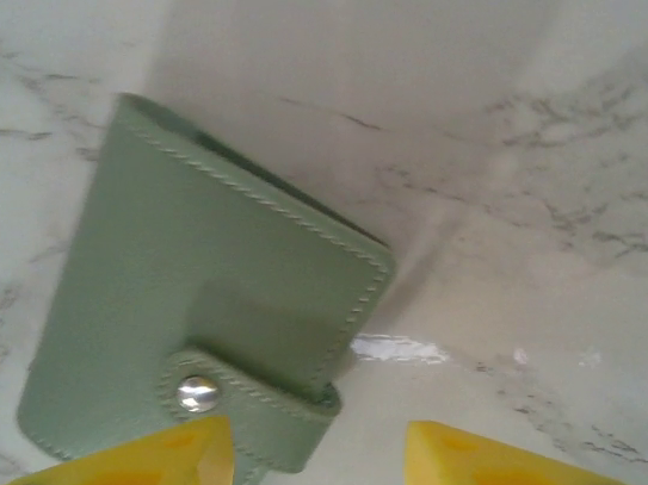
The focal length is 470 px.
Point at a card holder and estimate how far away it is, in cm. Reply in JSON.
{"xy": [203, 293], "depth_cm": 10.8}
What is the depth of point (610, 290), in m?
0.11
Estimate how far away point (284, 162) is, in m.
0.12
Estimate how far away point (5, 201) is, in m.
0.14
